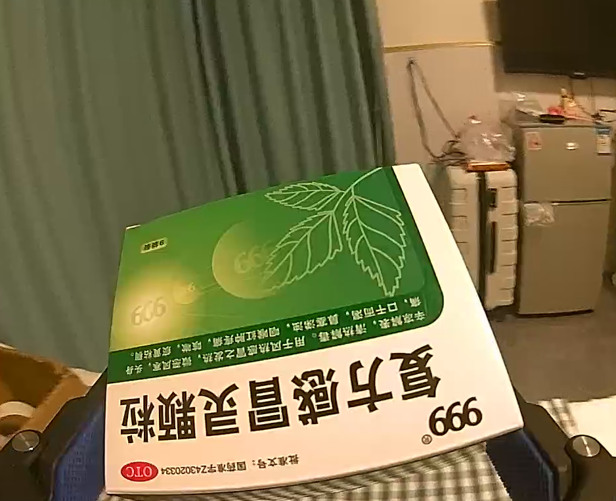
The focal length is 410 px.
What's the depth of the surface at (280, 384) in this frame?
about 3.3 inches
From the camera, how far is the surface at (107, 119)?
about 52.5 inches
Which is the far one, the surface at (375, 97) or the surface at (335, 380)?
the surface at (375, 97)
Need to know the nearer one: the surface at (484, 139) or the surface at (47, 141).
the surface at (47, 141)
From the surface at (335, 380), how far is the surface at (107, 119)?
about 61.2 inches
